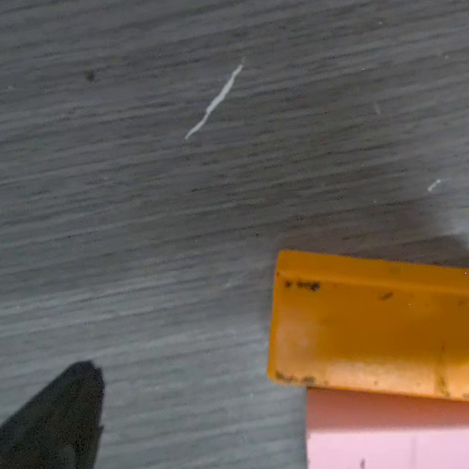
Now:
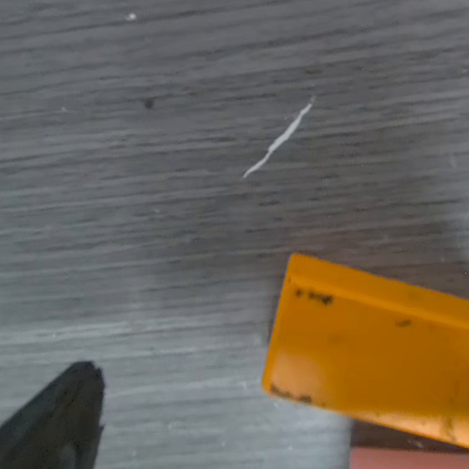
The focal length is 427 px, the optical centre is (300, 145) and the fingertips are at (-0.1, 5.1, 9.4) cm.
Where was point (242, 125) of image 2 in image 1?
[179, 90]
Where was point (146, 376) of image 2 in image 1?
[109, 338]
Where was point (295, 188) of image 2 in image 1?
[234, 146]
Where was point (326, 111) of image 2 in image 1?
[256, 70]
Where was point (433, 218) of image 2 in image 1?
[364, 164]
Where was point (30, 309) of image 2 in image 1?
out of view
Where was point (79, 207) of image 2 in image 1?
[32, 180]
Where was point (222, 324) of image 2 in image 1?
[176, 282]
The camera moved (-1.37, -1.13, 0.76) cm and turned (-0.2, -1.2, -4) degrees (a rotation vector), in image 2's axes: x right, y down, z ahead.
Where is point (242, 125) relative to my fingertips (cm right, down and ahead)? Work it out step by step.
Match in image 1: (179, 90)
Lens distortion: small
With the camera's turn undone = (179, 90) rotated by (0.2, 1.2, 4) degrees = (193, 81)
Shift in x = 193 - 242 = -49 px
Pixels from centre = 193 - 300 = -107 px
Depth = (focal length * move right - pixels from centre * move ahead) / shift = (427 * (-1.37) - (-107) * 0.76) / (-49) = (-584.99 - (-81.32)) / (-49) = -503.67 / (-49) = 10.3 cm
Right of the camera = (x - centre x) * depth / focal length = (242 - 300) * 10.3 / 427 = -1.4 cm
Down from the camera = (y - centre y) * depth / focal length = (125 - 145) * 10.3 / 427 = -0.5 cm
From the fingertips = (right, down, depth) - fingertips = (-1.4, -0.5, 10.3) - (-0.1, 5.1, 9.4) = (-1.3, -5.6, 0.9) cm
Would closing now pinch that exact spot? no
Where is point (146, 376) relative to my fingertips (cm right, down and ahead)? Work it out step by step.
Match in image 1: (109, 338)
Lens distortion: small
With the camera's turn undone = (109, 338) rotated by (0.2, 1.2, 4) degrees = (107, 321)
Shift in y = 321 - 376 = -55 px
Pixels from centre = 321 - 145 = 176 px
Depth = (focal length * move down - pixels from centre * move ahead) / shift = (427 * (-1.13) - 176 * 0.76) / (-55) = (-482.51 - 133.76) / (-55) = -616.27 / (-55) = 11.2 cm
Right of the camera ~ -4.1 cm
Down from the camera ~ 5.7 cm
From the fingertips = (right, down, depth) - fingertips = (-4.1, 5.7, 11.2) - (-0.1, 5.1, 9.4) = (-4.0, 0.6, 1.8) cm
Would closing now pinch that exact spot? maybe
